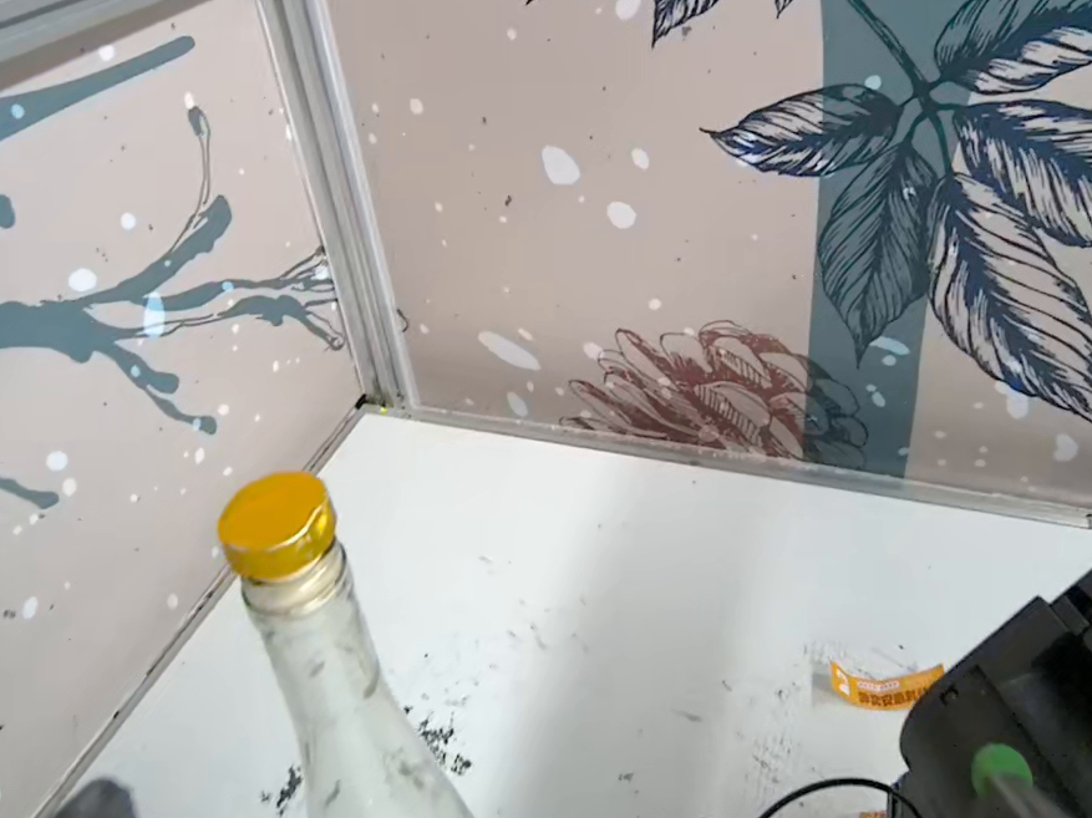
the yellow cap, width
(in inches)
1.1 inches
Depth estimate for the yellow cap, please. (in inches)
8.6 inches
